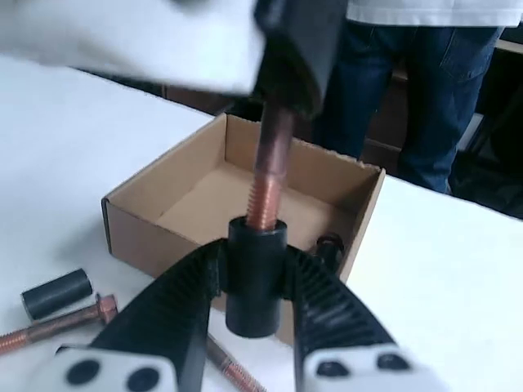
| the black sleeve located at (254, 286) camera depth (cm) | 12.4 |
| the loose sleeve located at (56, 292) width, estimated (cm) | 1.8 |
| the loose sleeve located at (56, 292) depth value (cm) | 22.1 |
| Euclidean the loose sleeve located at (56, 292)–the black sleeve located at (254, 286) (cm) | 15.8 |
